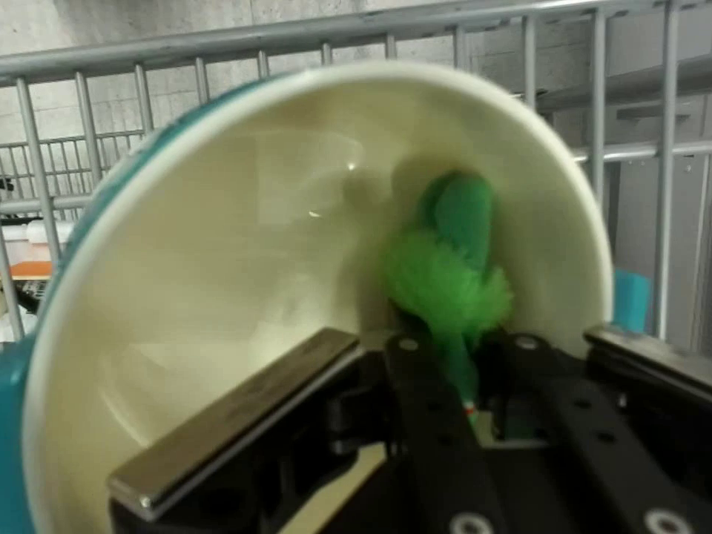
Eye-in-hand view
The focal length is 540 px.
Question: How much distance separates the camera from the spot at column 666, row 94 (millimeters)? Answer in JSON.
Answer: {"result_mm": 167}

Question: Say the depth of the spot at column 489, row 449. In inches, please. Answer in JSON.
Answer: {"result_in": 3.6}

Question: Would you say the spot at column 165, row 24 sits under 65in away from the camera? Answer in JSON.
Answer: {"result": true}

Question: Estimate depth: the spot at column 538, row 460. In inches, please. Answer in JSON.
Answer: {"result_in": 3.7}

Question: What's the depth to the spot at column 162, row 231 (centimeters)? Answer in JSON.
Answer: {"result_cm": 15.8}

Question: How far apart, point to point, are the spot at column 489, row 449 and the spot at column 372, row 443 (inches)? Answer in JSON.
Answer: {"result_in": 1.5}

